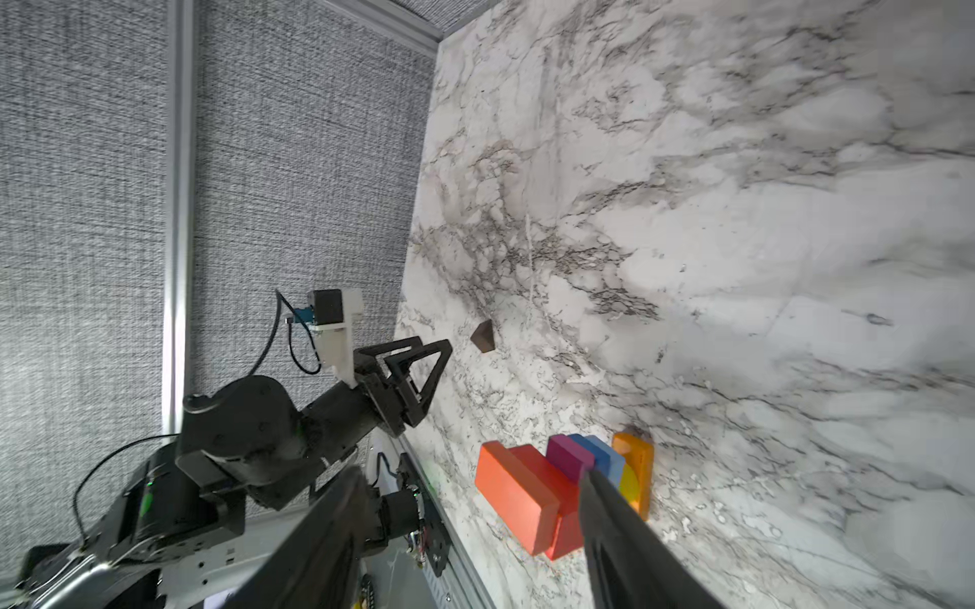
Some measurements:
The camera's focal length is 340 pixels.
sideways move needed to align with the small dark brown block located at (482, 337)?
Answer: Right 0.016 metres.
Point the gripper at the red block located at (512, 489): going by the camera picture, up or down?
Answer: Down.
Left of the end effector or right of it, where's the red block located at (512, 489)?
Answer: Right.
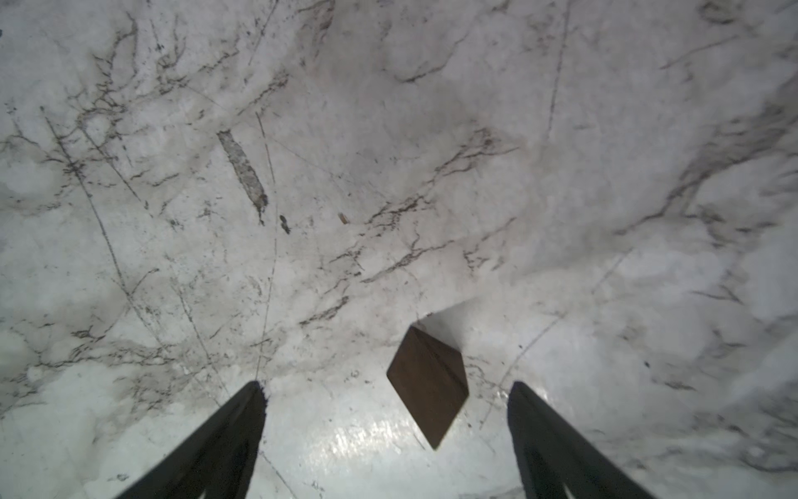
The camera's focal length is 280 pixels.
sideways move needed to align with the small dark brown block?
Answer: Right 0.019 metres.
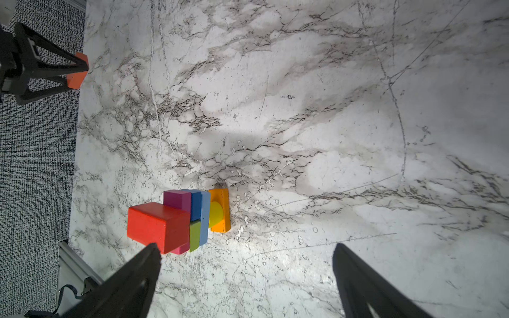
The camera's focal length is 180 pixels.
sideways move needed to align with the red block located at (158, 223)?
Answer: Left 0.079 metres.
